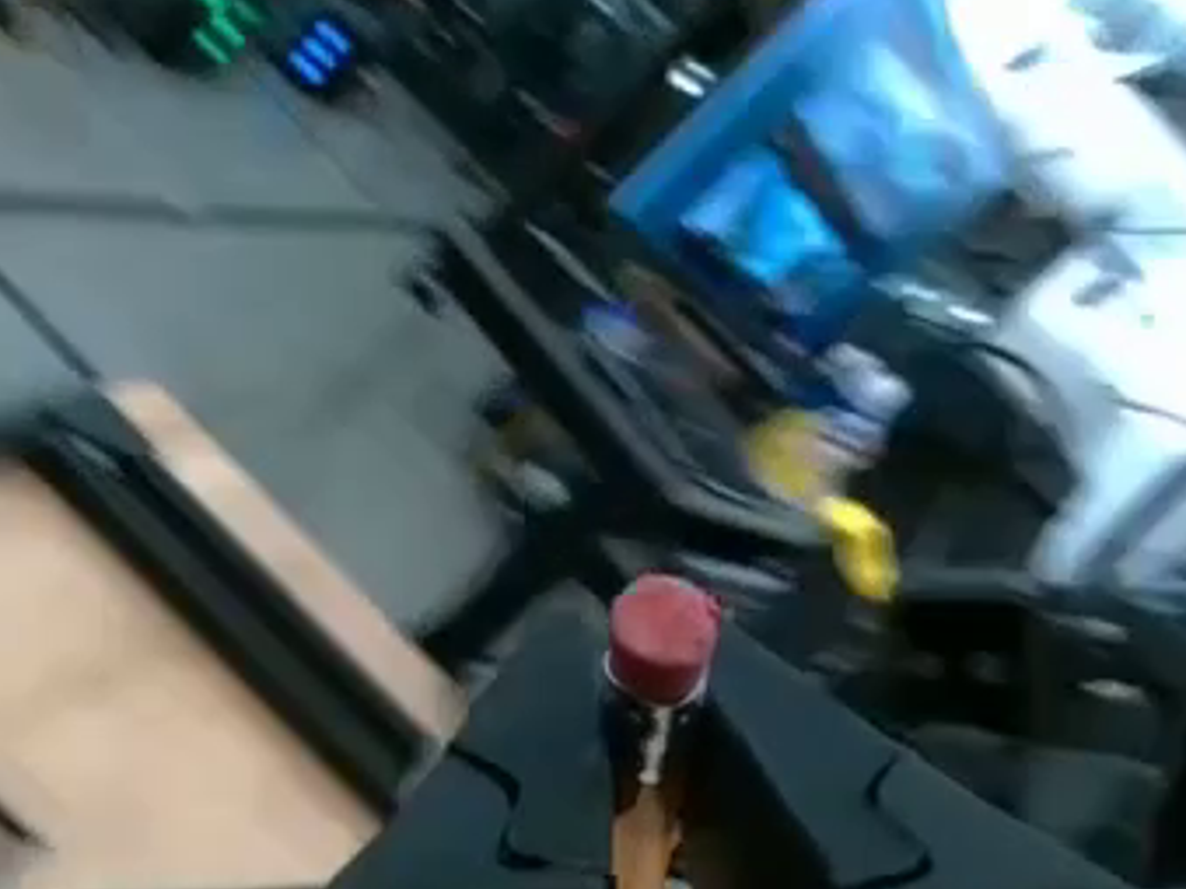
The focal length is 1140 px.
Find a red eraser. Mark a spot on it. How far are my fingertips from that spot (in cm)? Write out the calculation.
Where the fingertips would meet: pixel (638, 651), depth ≈ 11.0 cm
Red eraser: pixel (655, 635), depth ≈ 8.4 cm
Forward = object depth − fingertip depth = 8.4 − 11.0 = -2.6 cm
Right of the fingertips ≈ -0.1 cm
Down from the fingertips ≈ -0.6 cm
Total distance = √(forward² + right² + down²) = √((-2.6)² + (-0.1)² + (-0.6)²) = 2.7 cm
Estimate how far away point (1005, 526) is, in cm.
50.2
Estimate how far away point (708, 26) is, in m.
1.191
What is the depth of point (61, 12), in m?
4.041
